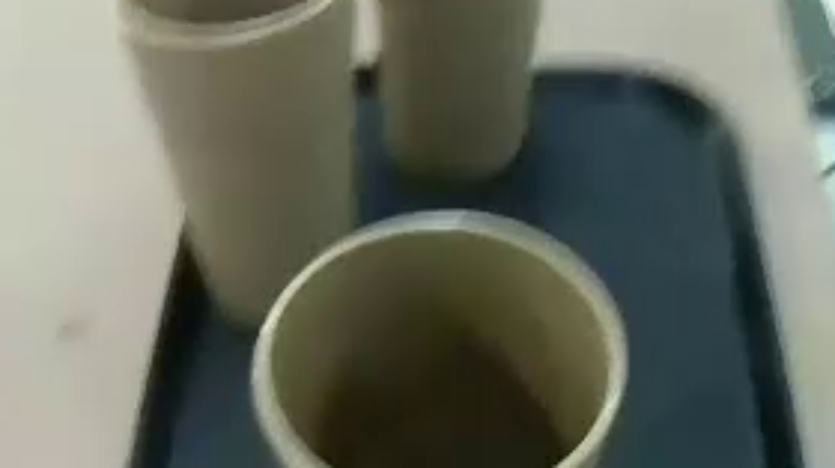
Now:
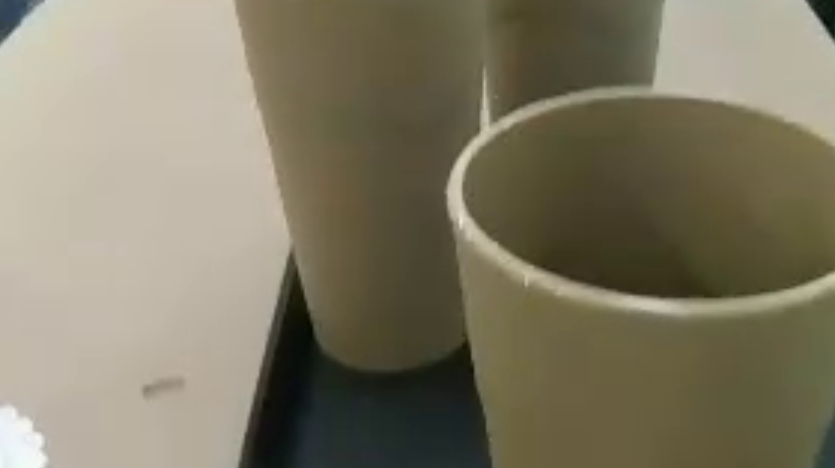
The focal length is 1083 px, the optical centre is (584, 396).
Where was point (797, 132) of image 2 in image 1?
[569, 289]
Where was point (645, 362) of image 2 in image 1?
out of view
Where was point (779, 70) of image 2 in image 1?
out of view
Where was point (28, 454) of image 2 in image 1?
out of view
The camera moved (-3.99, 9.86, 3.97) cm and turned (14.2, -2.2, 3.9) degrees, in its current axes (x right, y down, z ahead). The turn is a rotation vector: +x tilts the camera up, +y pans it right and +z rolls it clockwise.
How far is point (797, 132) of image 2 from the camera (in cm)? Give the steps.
Same point in image 1: (569, 289)
Lens distortion: too large to triangulate
Estimated depth ≈ 23.0 cm
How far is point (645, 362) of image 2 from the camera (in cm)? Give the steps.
Same point in image 1: out of view, so can't triangulate
Estimated depth ≈ 18.5 cm
